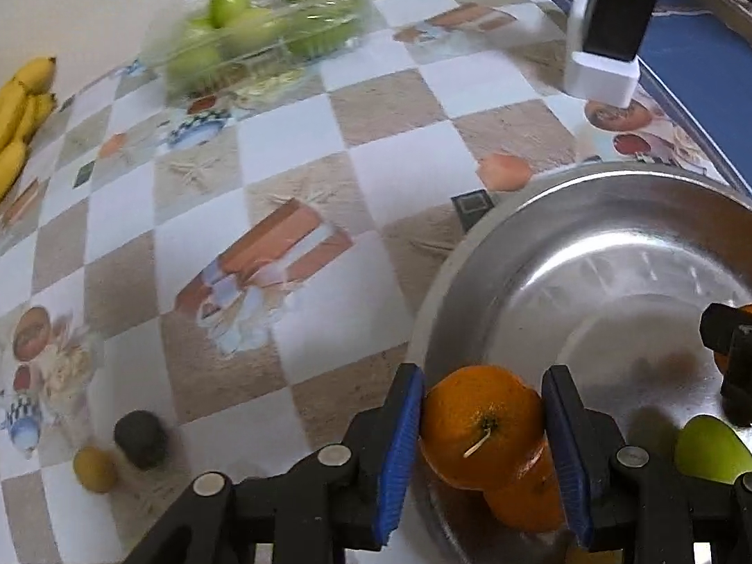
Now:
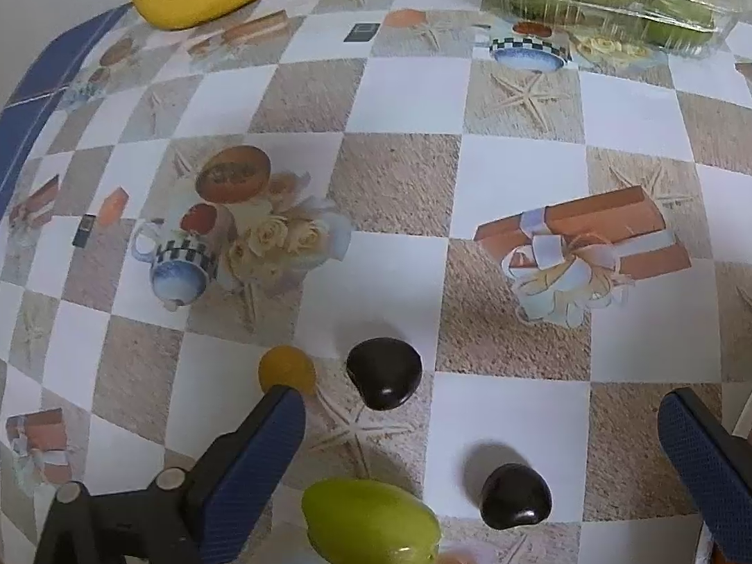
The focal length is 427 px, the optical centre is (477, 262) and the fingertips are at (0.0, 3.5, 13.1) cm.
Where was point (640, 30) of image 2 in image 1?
[290, 55]
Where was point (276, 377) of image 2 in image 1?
[86, 475]
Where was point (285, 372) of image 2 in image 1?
[89, 469]
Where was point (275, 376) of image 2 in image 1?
[85, 475]
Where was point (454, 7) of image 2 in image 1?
[145, 117]
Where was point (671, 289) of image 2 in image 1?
[340, 273]
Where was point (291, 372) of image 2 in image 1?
[93, 468]
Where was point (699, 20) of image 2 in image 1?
[338, 16]
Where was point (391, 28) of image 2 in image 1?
[103, 159]
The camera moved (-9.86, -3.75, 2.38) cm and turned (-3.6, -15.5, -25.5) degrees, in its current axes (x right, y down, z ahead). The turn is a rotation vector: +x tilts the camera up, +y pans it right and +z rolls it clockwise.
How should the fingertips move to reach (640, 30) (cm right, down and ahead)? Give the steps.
In image 1: (290, 55)
Lens distortion: too large to triangulate
Depth by eye: about 24.7 cm
Right of the camera: about 11.2 cm
Down from the camera: about -16.0 cm
From the fingertips = (right, down, depth) - fingertips = (11.2, -16.0, 24.7) - (0.0, 3.5, 13.1) = (11.2, -19.5, 11.6) cm
Between the fingers? no
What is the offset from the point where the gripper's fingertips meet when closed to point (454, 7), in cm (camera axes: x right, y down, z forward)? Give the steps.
In image 1: (145, 117)
Lens distortion: too large to triangulate
Depth by eye: about 27.1 cm
Right of the camera: about -1.7 cm
Down from the camera: about -18.6 cm
From the fingertips = (right, down, depth) - fingertips = (-1.7, -18.6, 27.1) - (0.0, 3.5, 13.1) = (-1.7, -22.1, 14.0) cm
Between the fingers? no
